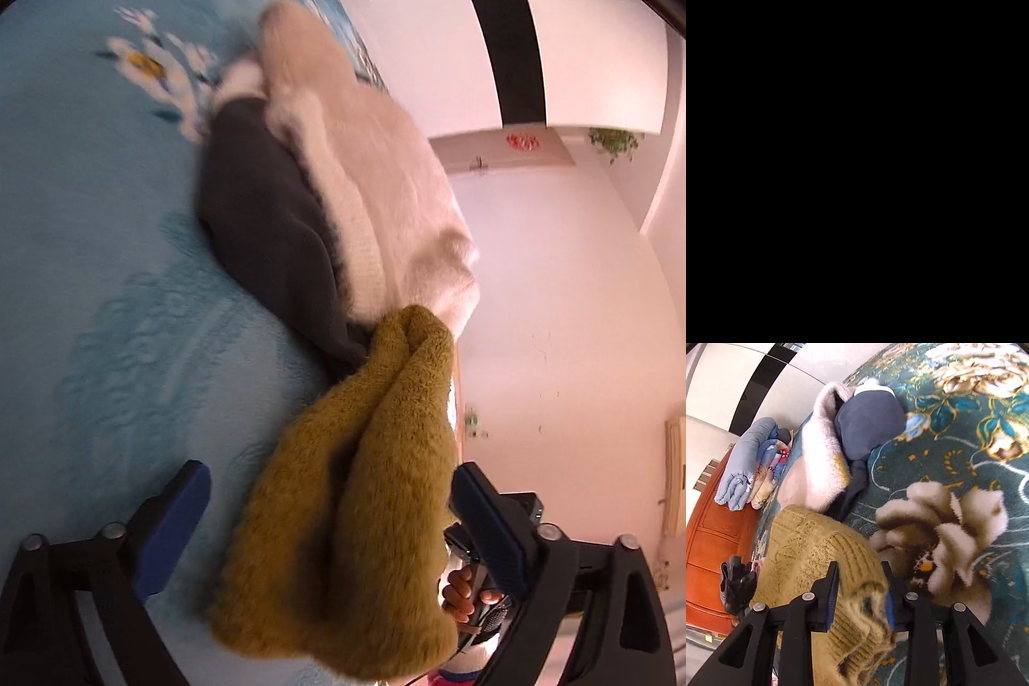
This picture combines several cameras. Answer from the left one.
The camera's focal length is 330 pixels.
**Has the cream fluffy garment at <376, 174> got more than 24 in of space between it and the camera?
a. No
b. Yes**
a.

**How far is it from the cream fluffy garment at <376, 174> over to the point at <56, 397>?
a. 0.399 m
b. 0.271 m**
b.

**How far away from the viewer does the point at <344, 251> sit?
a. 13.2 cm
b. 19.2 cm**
b.

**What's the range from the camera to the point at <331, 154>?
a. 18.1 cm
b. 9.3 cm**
a.

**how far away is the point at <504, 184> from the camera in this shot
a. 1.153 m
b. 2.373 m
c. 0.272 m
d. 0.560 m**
b.

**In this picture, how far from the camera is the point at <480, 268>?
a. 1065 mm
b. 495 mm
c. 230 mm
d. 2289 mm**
d.

